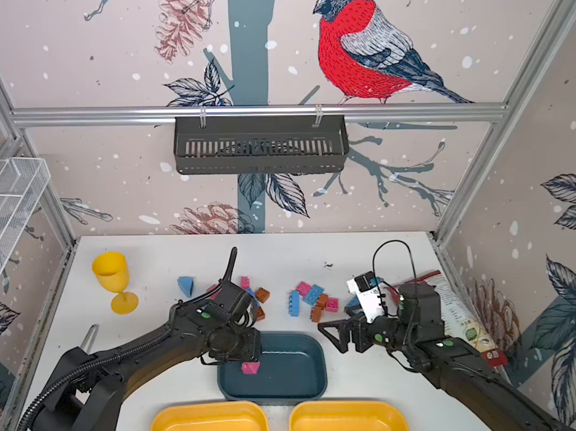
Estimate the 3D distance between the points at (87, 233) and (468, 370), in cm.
112.5
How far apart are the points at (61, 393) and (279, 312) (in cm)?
67.5
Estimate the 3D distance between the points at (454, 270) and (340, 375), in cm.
57.6
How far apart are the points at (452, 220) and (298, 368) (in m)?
0.717
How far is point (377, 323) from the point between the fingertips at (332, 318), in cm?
11.8
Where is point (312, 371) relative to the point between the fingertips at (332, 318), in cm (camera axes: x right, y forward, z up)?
-2.7, 8.9, -13.8
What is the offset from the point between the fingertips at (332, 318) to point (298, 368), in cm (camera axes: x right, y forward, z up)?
-5.7, 9.9, -13.4
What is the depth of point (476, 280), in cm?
111.3
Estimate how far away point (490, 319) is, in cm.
104.9
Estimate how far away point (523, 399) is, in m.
0.507
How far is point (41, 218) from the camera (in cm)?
116.3
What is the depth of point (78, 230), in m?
1.275
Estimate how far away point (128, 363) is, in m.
0.507
